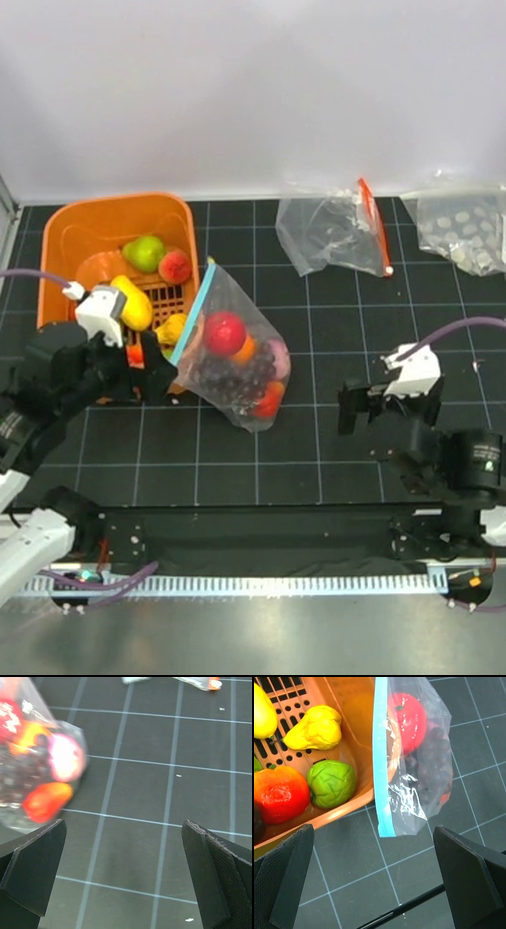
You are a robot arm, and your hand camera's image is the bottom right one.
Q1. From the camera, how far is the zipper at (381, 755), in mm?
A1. 195

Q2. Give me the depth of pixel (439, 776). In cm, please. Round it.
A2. 29

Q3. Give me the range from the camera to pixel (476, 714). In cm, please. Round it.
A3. 46

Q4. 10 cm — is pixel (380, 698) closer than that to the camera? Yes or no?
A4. no

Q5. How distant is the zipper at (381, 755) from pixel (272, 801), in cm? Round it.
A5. 13

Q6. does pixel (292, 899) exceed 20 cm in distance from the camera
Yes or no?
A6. no

